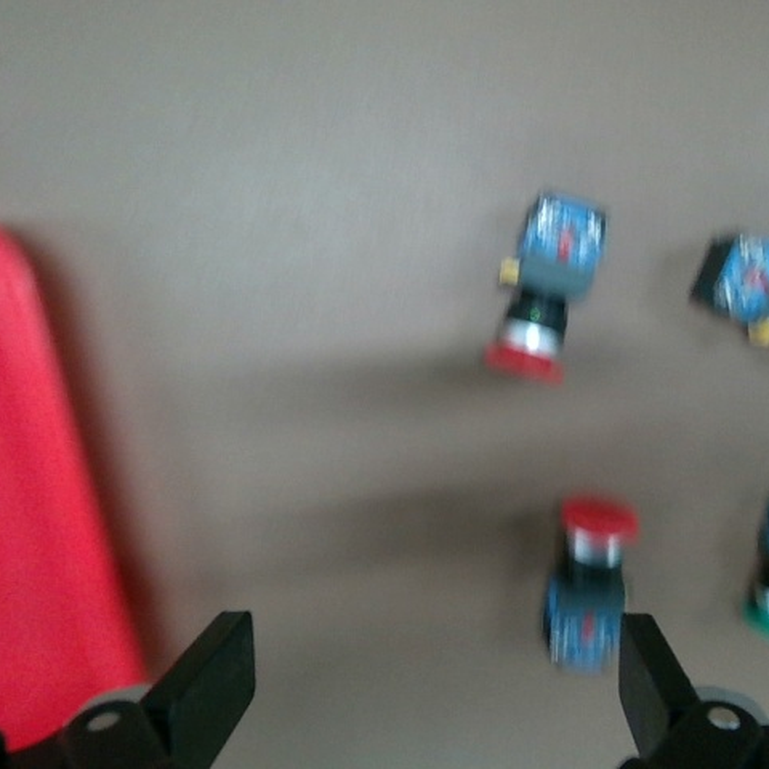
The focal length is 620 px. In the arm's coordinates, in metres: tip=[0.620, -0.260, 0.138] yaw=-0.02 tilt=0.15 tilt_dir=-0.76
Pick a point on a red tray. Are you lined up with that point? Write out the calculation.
Red tray: at (24, 513)
Going straight down, the gripper lands at: (423, 463)
Error right in the picture ≈ -0.183 m
Error up in the picture ≈ -0.013 m
Picture right, in the arm's axes = (cos(yaw), sin(yaw)) = (cos(-0.02), sin(-0.02)) = (1.000, -0.020)
Picture up, in the arm's axes = (-sin(yaw), cos(yaw)) = (0.020, 1.000)
Move = error right × picture right + error up × picture up = -0.183 × (1.000, -0.020) + (-0.013) × (0.020, 1.000) = (-0.183, -0.009) m
Goal = tip + move = (0.620, -0.260) + (-0.183, -0.009) = (0.437, -0.269) m
Length of the move = √((-0.183)² + (-0.009)²) = 0.183 m
Lined up (within 0.02 m)? 0.183 ≥ 0.02, so no
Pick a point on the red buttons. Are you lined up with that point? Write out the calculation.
Red buttons: at (545, 289)
Going straight down, the gripper lands at: (423, 463)
Error right in the picture ≈ 0.055 m
Error up in the picture ≈ 0.084 m
Picture right, in the arm's axes = (cos(yaw), sin(yaw)) = (cos(-0.02), sin(-0.02)) = (1.000, -0.020)
Picture up, in the arm's axes = (-sin(yaw), cos(yaw)) = (0.020, 1.000)
Move = error right × picture right + error up × picture up = 0.055 × (1.000, -0.020) + 0.084 × (0.020, 1.000) = (0.057, 0.083) m
Goal = tip + move = (0.620, -0.260) + (0.057, 0.083) = (0.677, -0.177) m
Length of the move = √(0.057² + 0.083²) = 0.101 m
Lined up (within 0.02 m)? 0.101 ≥ 0.02, so no
